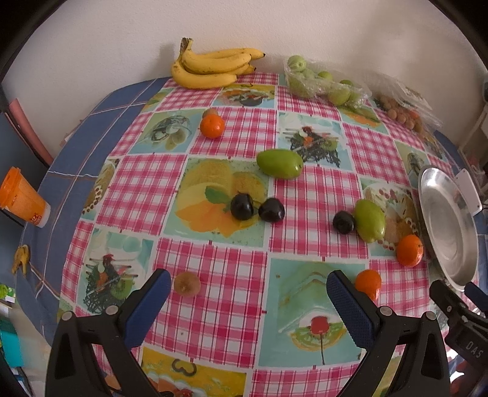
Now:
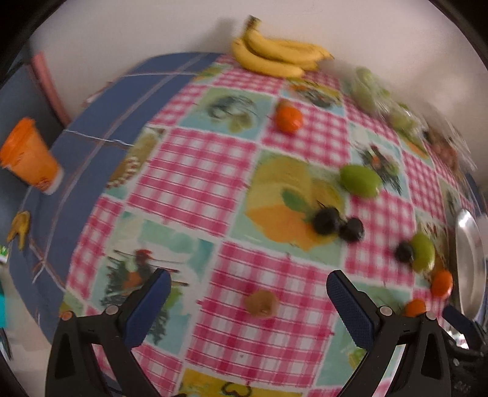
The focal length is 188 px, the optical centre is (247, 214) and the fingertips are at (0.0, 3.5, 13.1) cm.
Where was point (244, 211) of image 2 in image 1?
[174, 211]
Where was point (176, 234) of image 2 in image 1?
[128, 238]
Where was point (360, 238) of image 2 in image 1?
[281, 216]
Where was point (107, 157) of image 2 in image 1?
[80, 189]
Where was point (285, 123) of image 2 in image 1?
[207, 131]
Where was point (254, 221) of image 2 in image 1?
[182, 218]
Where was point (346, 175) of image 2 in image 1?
[262, 162]
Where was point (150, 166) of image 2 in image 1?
[109, 190]
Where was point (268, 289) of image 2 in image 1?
[195, 272]
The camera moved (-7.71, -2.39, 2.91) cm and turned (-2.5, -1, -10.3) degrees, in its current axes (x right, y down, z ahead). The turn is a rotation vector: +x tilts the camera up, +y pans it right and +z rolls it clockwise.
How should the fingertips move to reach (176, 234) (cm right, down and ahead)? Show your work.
Same point in image 1: (128, 238)
Lens distortion: too large to triangulate
Depth ≈ 17.0 cm
Right of the camera ≈ -6.8 cm
Down from the camera ≈ 1.9 cm
Offset = (right, down, depth) − fingertips = (-6.8, 1.9, 17.0) − (0.0, 3.5, 13.1) = (-6.8, -1.6, 3.9) cm
Would the fingertips close on that exact spot? no
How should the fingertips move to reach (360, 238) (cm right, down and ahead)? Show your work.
Same point in image 1: (281, 216)
Lens distortion: too large to triangulate
Depth ≈ 16.4 cm
Right of the camera ≈ 11.4 cm
Down from the camera ≈ 2.4 cm
Offset = (right, down, depth) − fingertips = (11.4, 2.4, 16.4) − (0.0, 3.5, 13.1) = (11.4, -1.1, 3.3) cm
Would the fingertips close on that exact spot? no
